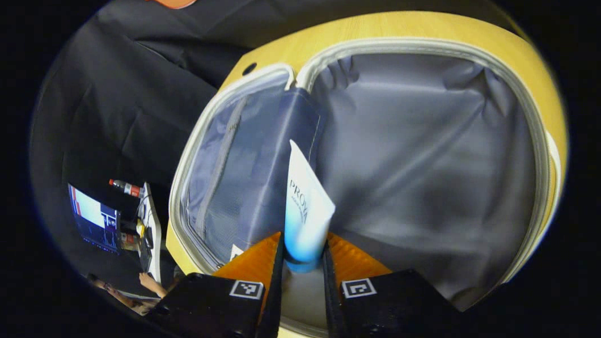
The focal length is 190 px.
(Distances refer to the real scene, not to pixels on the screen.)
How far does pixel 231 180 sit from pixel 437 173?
222 mm

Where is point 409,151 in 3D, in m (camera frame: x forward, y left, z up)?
(0.140, -0.098, 0.016)

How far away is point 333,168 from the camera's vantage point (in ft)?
0.578

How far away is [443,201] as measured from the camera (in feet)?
0.364

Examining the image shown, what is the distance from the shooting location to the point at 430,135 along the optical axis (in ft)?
0.432

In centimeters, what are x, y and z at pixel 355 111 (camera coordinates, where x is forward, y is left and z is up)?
(18.1, -6.0, 7.1)

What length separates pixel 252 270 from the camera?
0.082 m

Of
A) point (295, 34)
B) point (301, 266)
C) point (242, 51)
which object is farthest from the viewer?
point (242, 51)

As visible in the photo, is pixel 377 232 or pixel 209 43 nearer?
pixel 377 232

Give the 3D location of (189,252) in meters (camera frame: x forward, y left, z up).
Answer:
(0.167, 0.135, -0.118)

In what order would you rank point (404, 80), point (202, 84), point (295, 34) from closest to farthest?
1. point (404, 80)
2. point (295, 34)
3. point (202, 84)

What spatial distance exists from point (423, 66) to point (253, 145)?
0.215 meters

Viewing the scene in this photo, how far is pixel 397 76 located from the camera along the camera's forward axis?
5.89 inches

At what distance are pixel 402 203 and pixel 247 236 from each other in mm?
127

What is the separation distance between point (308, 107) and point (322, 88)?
0.043 m

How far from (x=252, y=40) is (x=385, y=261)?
0.644 metres

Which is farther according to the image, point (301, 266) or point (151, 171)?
point (151, 171)

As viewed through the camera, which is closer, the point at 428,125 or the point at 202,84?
the point at 428,125

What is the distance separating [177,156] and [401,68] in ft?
3.082

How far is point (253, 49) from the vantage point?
45.2 centimetres

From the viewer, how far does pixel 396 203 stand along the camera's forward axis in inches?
5.29

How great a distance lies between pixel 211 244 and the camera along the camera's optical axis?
0.601ft

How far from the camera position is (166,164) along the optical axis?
0.734 meters
